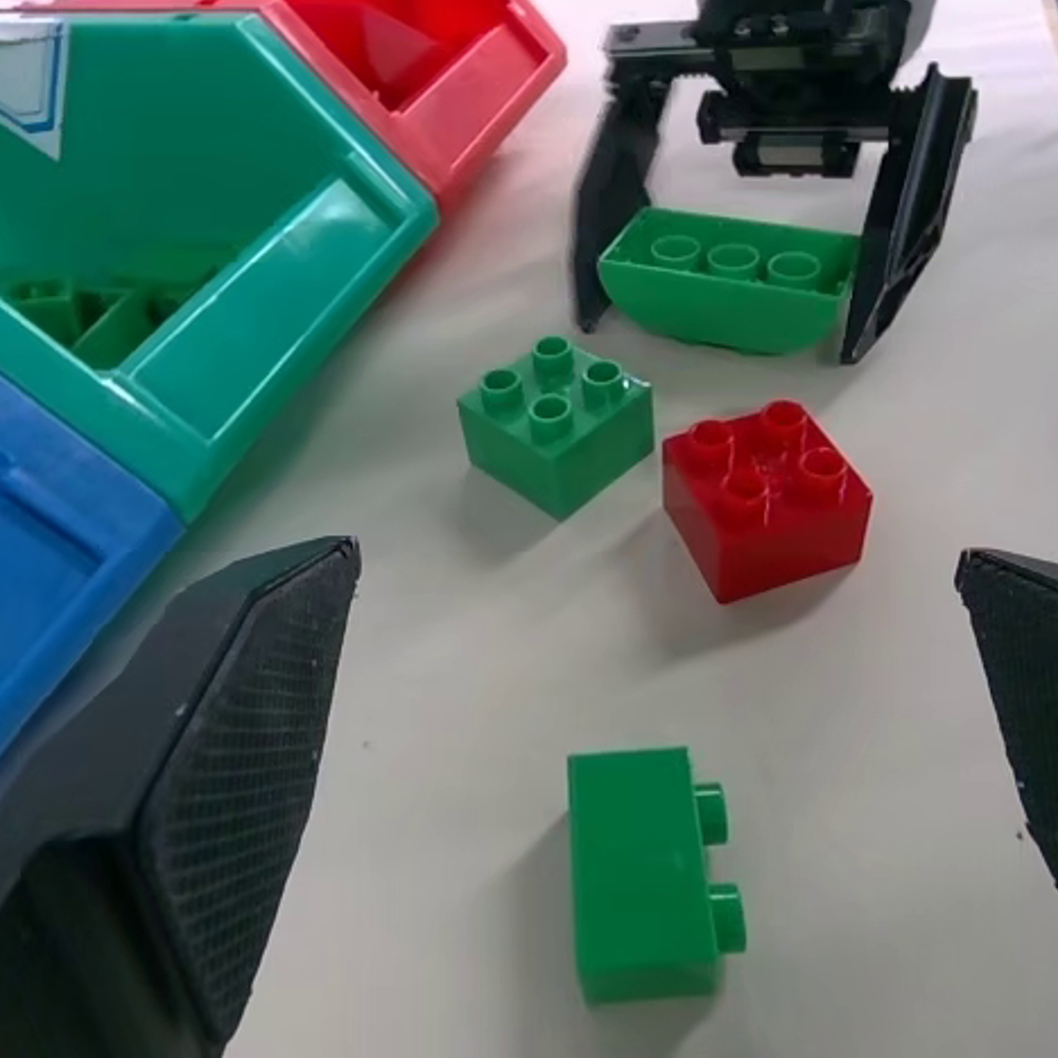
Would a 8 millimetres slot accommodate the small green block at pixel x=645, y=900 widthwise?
no
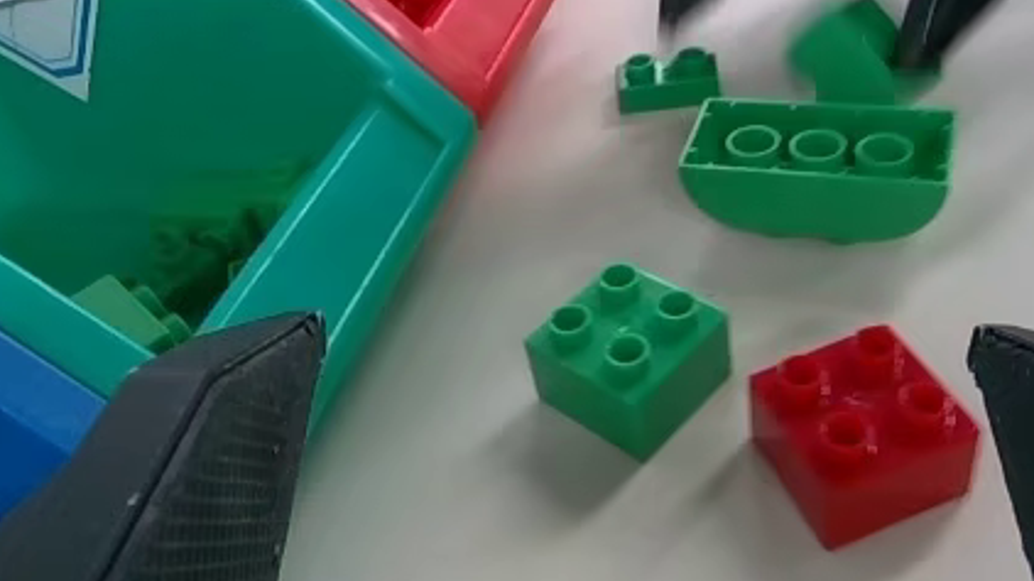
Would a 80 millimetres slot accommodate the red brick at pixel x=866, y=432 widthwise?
yes
